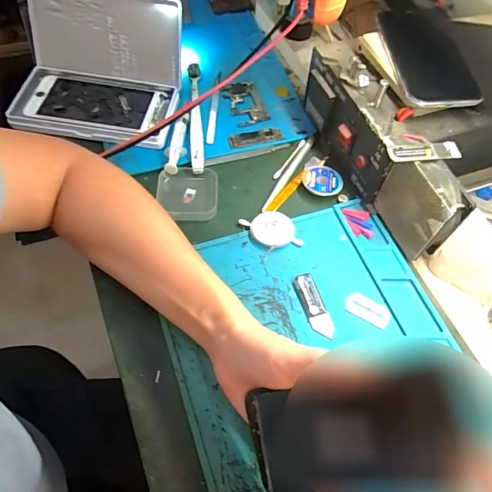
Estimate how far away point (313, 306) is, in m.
0.359
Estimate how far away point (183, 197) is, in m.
0.407
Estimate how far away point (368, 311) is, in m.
0.363
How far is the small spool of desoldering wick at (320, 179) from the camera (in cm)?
43.1
